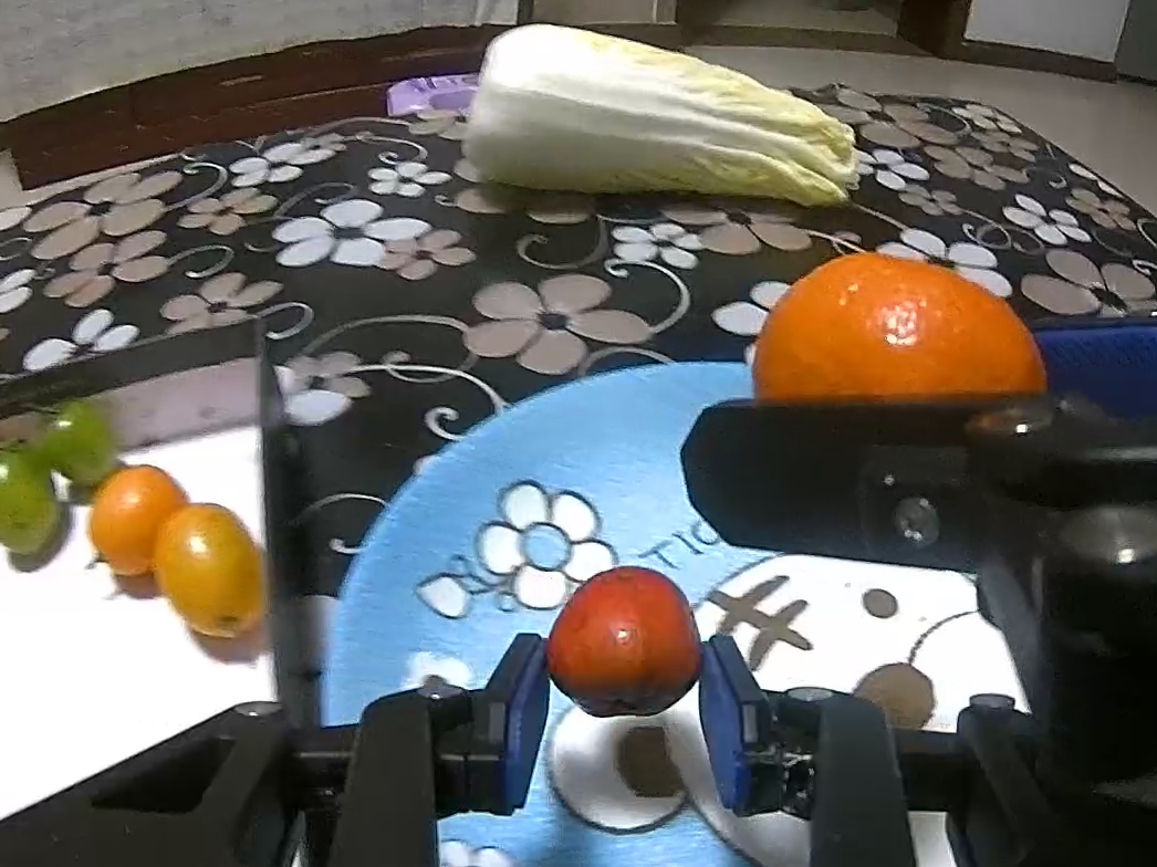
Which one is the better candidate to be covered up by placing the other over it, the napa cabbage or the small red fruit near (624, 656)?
the small red fruit
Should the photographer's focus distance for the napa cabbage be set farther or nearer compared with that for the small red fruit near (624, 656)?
farther
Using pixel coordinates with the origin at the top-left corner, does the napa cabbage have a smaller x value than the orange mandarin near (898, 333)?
yes
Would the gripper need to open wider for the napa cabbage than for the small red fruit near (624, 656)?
yes
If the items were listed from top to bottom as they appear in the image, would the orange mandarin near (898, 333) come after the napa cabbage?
yes
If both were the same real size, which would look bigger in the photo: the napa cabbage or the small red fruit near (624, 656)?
the small red fruit
